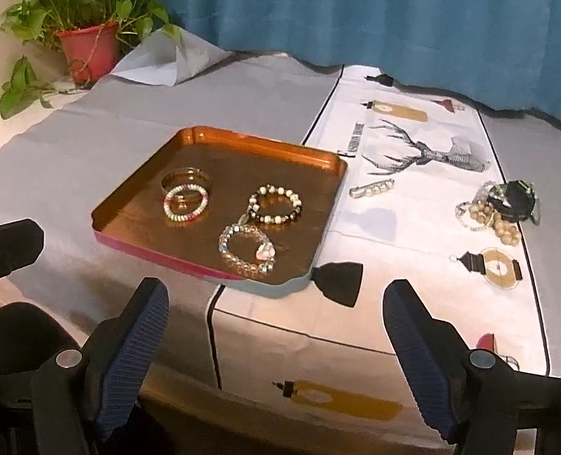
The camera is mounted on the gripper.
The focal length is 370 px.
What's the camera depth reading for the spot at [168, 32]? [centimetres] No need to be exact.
roughly 68 cm
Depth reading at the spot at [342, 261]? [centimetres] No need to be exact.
roughly 37 cm
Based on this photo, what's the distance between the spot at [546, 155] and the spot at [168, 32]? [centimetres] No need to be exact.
roughly 81 cm
